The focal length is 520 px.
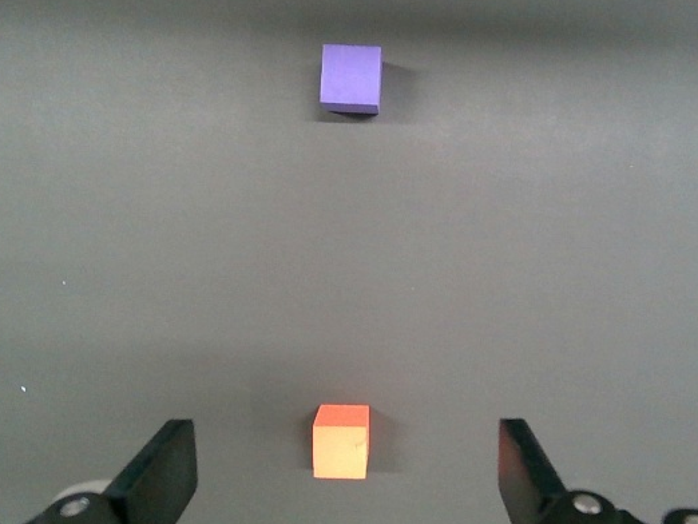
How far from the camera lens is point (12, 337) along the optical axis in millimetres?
664

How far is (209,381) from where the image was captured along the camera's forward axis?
2.126 ft

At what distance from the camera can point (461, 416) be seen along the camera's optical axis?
0.625 m

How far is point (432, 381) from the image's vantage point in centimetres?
62.3

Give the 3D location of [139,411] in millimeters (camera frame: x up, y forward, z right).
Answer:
(-187, 661, -262)

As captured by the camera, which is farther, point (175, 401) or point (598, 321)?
point (175, 401)

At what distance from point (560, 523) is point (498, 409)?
0.554 metres

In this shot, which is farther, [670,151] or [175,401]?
[175,401]

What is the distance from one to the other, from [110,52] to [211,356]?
378mm

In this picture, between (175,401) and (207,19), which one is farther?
(175,401)

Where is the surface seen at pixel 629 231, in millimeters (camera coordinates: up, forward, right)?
(35, 581, 323)

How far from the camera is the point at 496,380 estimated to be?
2.020 feet

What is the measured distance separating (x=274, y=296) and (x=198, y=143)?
0.201 m

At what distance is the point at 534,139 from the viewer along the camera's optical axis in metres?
0.578

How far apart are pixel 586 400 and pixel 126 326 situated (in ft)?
1.861

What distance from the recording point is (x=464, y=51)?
22.54 inches

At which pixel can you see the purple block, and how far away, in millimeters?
[351,78], 530 millimeters

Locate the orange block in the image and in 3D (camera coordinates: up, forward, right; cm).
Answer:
[341,441], at (-20.2, 58.3, -0.8)

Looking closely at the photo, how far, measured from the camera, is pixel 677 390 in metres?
0.598
